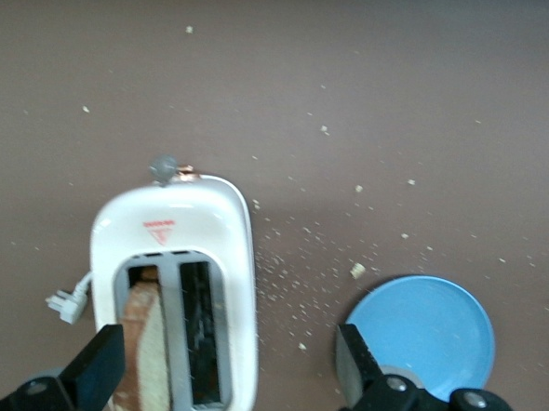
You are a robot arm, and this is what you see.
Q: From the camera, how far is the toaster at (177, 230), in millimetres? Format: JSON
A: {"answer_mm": 284}
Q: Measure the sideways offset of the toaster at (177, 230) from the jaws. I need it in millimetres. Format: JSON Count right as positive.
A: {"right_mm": -51}
